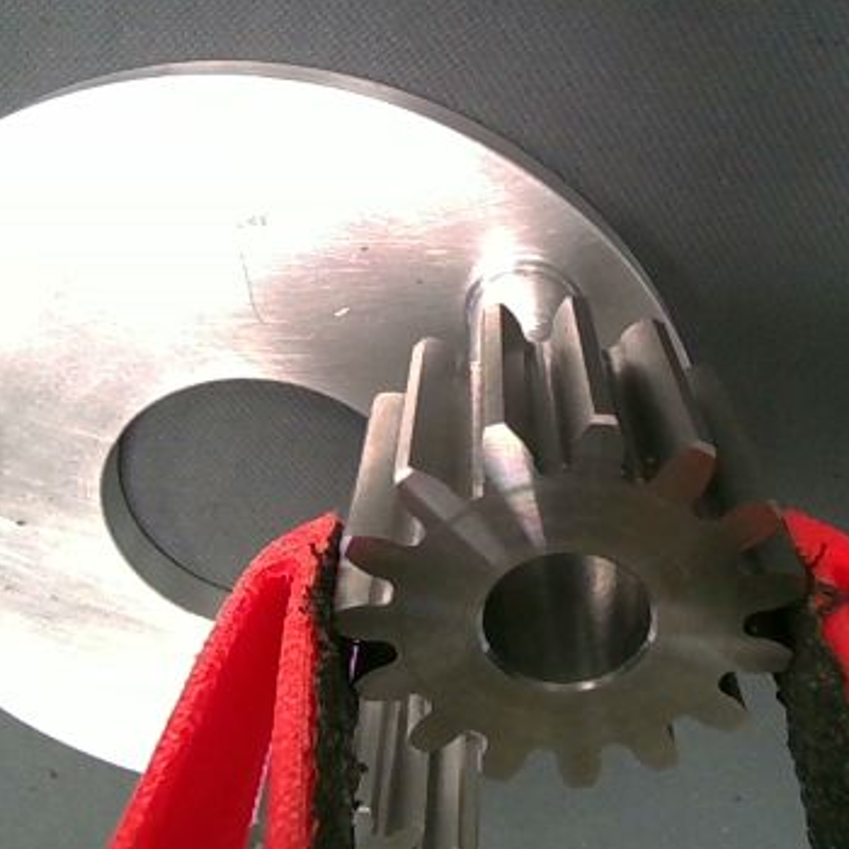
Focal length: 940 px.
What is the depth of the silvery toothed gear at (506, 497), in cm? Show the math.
True span ≈ 4.7 cm
Opposite edges: (418, 346), (663, 765)
Span in pixels = √((663 − 418)² + (765 − 346)²) = 485 px
Depth = focal length × true span ÷ span in pixels = 940 × 4.7 ÷ 485 = 9.1 cm
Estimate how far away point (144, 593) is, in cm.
15.1
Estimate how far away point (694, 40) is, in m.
0.116
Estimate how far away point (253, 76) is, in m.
0.113
